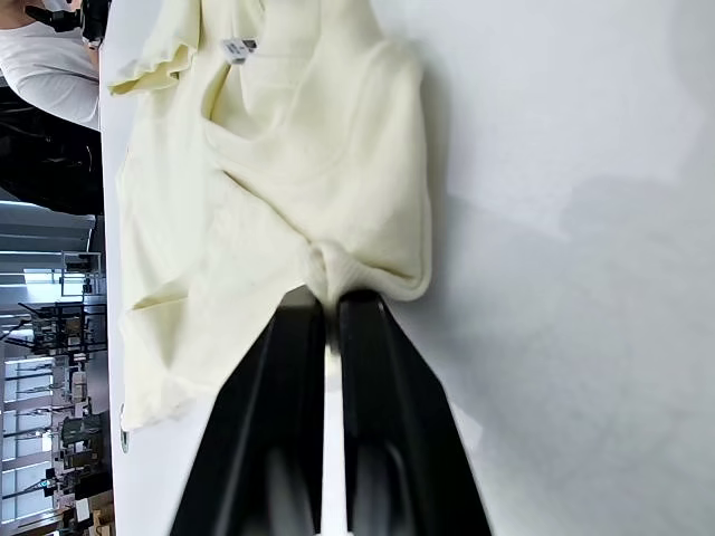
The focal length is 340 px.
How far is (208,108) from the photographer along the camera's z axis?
0.179 metres

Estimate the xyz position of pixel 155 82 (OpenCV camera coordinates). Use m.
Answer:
(-0.158, -0.159, 0.267)

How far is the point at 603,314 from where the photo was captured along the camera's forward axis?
0.065 m

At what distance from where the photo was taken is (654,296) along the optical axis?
6.0 centimetres

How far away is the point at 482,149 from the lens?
81 mm

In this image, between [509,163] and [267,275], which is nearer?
[509,163]

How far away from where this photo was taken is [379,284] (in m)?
0.084

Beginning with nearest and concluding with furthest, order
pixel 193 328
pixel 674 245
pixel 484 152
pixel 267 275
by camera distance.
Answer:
pixel 674 245 → pixel 484 152 → pixel 267 275 → pixel 193 328

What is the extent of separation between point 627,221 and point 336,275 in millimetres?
59

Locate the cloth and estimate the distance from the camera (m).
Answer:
(336, 271), 0.081 m

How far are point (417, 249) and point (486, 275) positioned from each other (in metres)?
0.018

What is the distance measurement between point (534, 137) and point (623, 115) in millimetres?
15

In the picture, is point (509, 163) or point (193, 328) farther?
point (193, 328)

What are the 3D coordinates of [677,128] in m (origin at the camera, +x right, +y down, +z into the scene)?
(0.055, -0.026, 0.057)

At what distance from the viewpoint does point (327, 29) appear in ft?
0.336

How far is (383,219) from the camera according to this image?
3.37 inches

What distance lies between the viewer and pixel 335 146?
102mm

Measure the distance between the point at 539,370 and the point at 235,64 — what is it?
0.170 m
